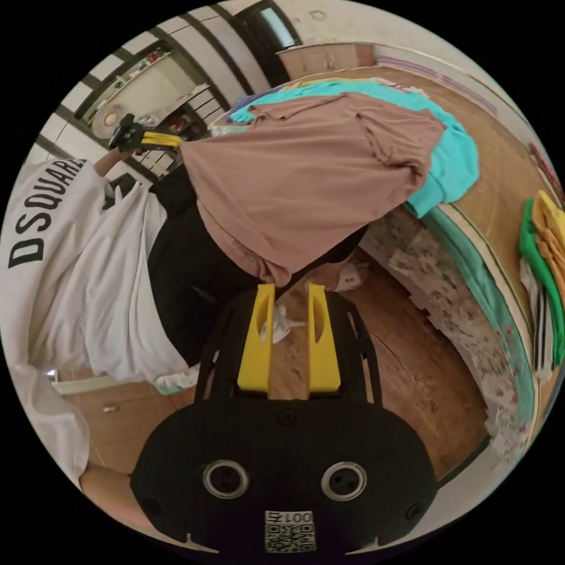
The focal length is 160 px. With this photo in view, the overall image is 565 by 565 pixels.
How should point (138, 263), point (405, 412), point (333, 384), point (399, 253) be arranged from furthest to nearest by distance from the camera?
point (405, 412)
point (399, 253)
point (138, 263)
point (333, 384)

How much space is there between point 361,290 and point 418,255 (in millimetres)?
433

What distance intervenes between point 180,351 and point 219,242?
16.4 cm

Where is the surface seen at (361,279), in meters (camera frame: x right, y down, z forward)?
(0.359, -0.037, 0.715)

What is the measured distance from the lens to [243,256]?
17.9 cm

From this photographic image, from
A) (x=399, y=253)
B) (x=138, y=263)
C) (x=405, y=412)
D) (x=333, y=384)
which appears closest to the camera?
(x=333, y=384)

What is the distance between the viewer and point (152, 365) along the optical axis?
18.6cm

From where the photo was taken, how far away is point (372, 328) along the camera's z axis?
0.666m

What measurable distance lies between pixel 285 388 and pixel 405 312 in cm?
68.3

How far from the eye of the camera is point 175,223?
0.190m

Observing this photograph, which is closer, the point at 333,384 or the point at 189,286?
the point at 333,384

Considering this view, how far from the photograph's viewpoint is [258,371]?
6.4 centimetres

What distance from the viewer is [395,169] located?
17.8 centimetres

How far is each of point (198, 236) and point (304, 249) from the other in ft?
0.431

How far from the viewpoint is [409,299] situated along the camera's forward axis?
0.635 m

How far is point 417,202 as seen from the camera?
0.598 ft

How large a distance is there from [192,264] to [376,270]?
776mm

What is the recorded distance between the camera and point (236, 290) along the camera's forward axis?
0.189 meters

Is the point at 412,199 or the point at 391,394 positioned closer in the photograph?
the point at 412,199

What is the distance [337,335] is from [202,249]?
6.67 inches

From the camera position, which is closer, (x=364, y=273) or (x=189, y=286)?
(x=189, y=286)

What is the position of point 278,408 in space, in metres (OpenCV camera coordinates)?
(-0.002, 0.040, 0.046)

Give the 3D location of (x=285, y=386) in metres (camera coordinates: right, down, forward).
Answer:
(0.002, 0.488, 0.728)
